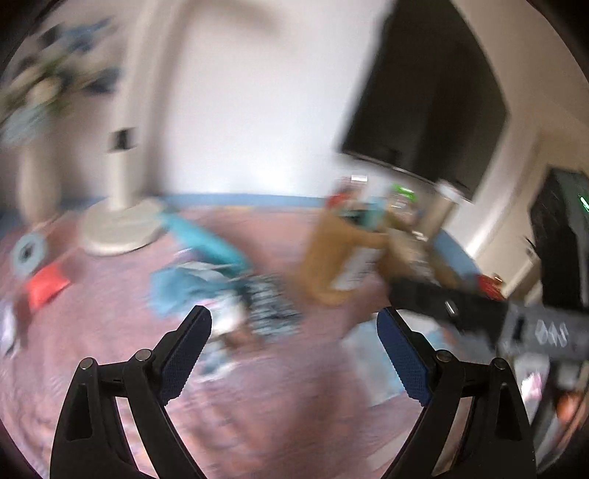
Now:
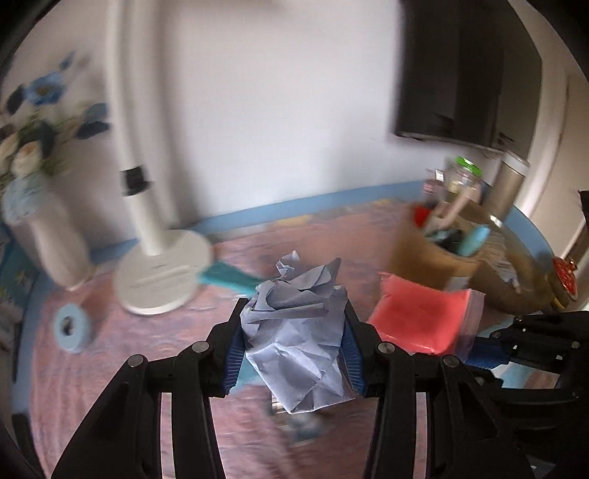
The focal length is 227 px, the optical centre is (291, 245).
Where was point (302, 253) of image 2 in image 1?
[242, 230]
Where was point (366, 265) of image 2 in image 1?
[292, 249]
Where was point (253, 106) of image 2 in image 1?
[228, 107]
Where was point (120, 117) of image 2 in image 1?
[128, 83]
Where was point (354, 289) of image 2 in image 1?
[278, 263]
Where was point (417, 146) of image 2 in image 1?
[361, 169]
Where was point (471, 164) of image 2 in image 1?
[410, 192]
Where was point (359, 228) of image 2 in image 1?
[292, 223]
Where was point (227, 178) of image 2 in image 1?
[192, 162]
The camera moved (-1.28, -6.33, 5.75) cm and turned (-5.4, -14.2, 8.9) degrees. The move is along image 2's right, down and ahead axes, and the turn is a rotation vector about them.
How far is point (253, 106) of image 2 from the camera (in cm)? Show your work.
In image 1: (228, 107)
Lens distortion: too large to triangulate
Estimated depth ≈ 29.1 cm
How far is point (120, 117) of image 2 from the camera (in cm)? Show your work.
In image 1: (128, 83)
Lens distortion: too large to triangulate
Estimated depth ≈ 17.4 cm
